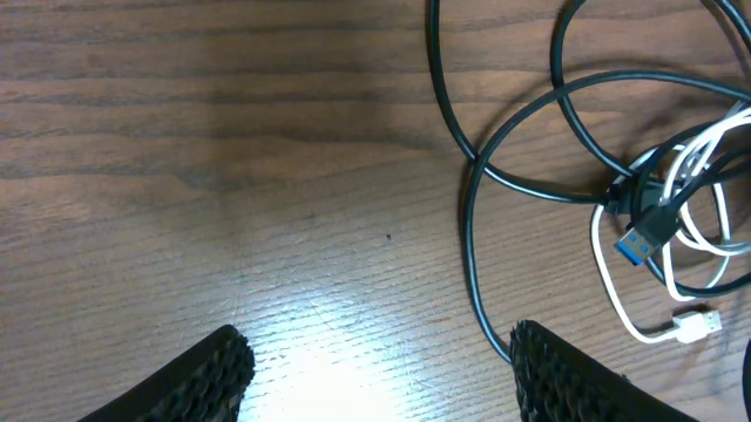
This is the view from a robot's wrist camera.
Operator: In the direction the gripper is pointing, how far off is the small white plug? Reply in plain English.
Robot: The forward offset of the small white plug from the gripper's fingertips along the tool axis is 0.090 meters.
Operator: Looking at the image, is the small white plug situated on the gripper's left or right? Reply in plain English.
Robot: Relative to the gripper, the small white plug is on the right.
